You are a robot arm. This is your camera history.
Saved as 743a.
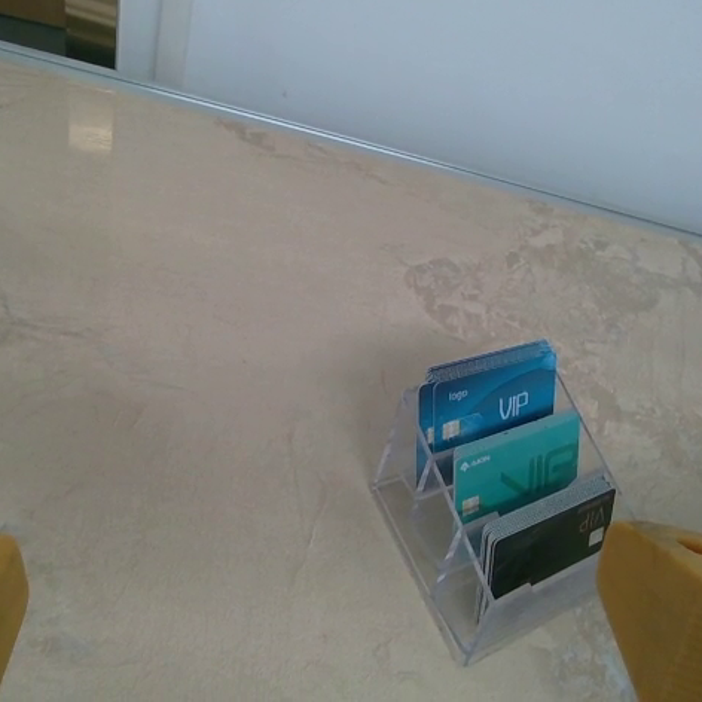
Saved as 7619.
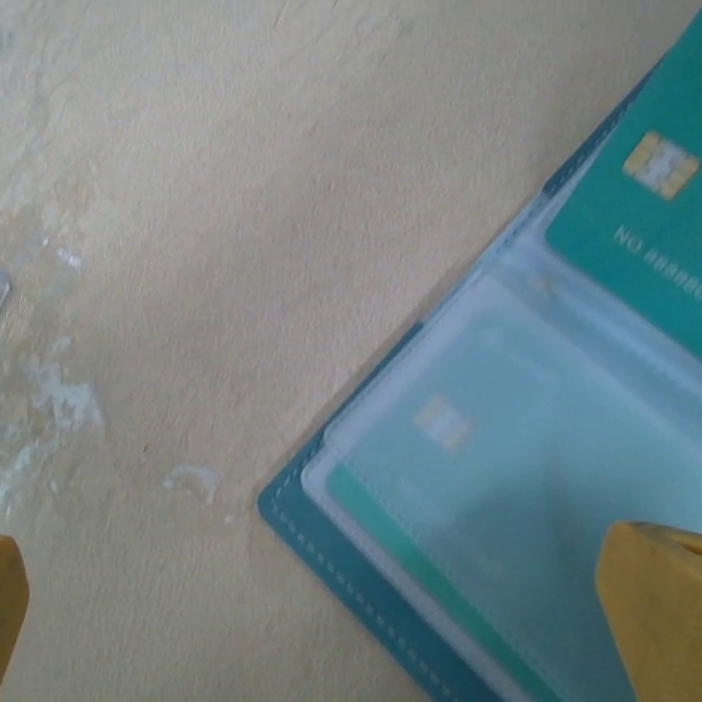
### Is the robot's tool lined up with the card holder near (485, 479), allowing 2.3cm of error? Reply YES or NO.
NO

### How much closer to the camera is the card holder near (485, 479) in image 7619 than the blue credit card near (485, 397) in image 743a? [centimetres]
17.1cm

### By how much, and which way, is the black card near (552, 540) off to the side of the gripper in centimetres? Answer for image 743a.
11.9cm right

